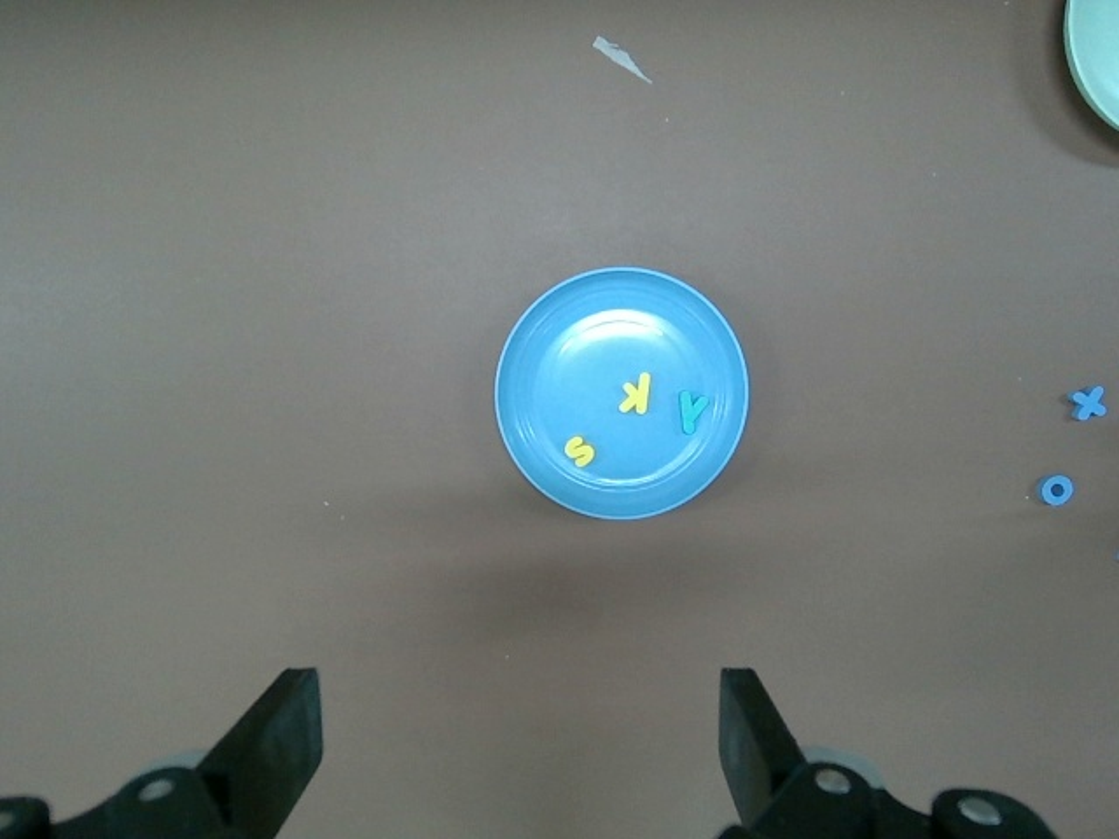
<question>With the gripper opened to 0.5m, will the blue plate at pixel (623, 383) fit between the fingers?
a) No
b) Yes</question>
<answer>b</answer>
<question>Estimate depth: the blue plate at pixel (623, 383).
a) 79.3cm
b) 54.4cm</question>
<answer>b</answer>
